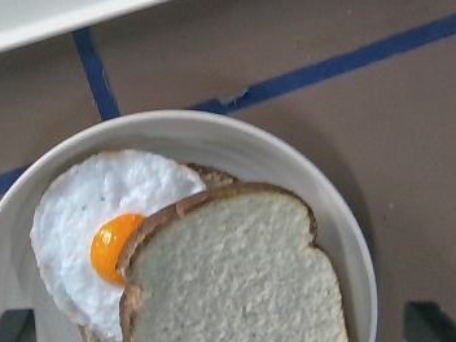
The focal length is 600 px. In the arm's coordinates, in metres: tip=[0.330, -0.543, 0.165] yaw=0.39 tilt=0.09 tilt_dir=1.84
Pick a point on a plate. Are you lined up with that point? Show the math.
Plate: pixel (3, 279)
Where the gripper would land: (196, 227)
Offset right in the image ≈ -0.093 m
Offset up in the image ≈ -0.030 m
Image right, in the arm's axes = (cos(yaw), sin(yaw)) = (cos(0.39), sin(0.39)) = (0.925, 0.380)
Image up, in the arm's axes = (-sin(yaw), cos(yaw)) = (-0.380, 0.925)
Move = offset right × image right + offset up × image up = -0.093 × (0.925, 0.380) + (-0.030) × (-0.380, 0.925) = (-0.075, -0.063) m
Target = tip + move = (0.330, -0.543) + (-0.075, -0.063) = (0.255, -0.606) m
Distance to move = √((-0.075)² + (-0.063)²) = 0.098 m
Lined up (within 0.02 m)? 0.098 ≥ 0.02, so no
